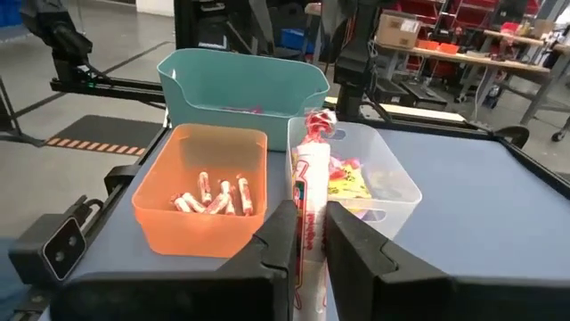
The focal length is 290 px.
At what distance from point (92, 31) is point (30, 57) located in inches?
44.06

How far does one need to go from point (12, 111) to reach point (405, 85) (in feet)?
9.29

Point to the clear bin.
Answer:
[392,182]

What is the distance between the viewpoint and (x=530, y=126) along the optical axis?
3.44 meters

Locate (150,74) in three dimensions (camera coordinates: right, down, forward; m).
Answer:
(-1.451, -0.931, 3.063)

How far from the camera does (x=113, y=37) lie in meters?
3.86

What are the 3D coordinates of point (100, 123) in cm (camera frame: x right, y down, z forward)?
(-138.7, -28.4, 212.7)

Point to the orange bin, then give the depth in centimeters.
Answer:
[160, 201], 33.2 centimeters

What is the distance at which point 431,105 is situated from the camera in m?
2.13

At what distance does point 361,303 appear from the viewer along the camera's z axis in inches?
2.66

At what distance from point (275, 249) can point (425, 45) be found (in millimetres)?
3217

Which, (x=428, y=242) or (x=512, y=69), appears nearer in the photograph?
(x=428, y=242)

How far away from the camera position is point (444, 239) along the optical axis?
1.234 feet

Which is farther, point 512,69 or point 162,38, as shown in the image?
point 162,38

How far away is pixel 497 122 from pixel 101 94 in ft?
12.84

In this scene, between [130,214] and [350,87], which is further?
[350,87]

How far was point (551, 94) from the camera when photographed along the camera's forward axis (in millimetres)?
3254

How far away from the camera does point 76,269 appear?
0.27 meters

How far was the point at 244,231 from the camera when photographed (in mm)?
275
